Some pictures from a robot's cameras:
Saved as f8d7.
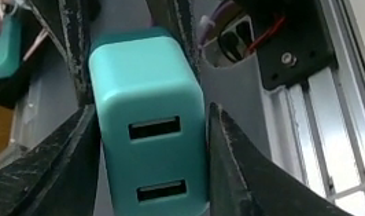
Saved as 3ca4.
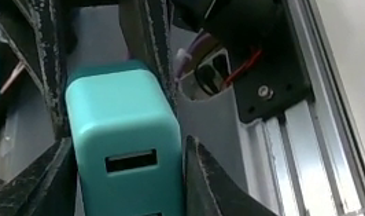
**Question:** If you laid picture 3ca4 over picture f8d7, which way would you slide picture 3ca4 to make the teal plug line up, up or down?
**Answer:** Up.

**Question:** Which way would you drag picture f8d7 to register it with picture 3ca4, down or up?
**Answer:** Down.

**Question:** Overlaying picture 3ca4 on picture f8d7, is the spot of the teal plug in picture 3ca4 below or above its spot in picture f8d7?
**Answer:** Below.

